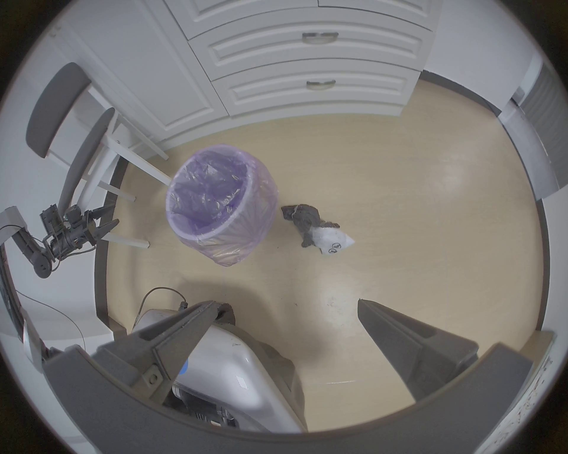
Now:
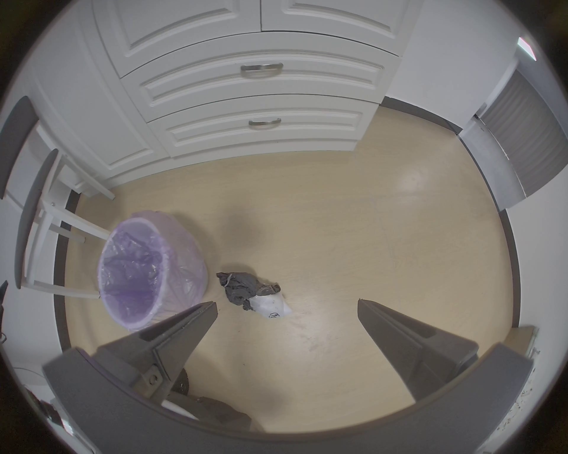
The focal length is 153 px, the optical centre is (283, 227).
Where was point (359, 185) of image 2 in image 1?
[407, 146]
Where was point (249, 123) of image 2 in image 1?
[307, 83]
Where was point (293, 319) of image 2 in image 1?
[348, 259]
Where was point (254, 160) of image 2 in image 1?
[308, 119]
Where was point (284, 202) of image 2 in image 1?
[339, 154]
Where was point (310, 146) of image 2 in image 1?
[360, 108]
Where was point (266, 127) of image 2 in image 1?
[322, 88]
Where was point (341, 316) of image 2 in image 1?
[392, 262]
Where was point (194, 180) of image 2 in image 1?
[251, 137]
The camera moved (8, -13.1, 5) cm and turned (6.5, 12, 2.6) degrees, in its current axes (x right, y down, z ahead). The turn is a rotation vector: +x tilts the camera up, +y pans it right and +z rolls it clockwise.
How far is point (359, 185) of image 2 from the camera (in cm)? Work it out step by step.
Match in image 1: (407, 146)
Lens distortion: too large to triangulate
Depth by eye ≈ 58.0 cm
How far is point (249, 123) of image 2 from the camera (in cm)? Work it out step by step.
Match in image 1: (307, 83)
Lens distortion: too large to triangulate
Depth by eye ≈ 44.6 cm
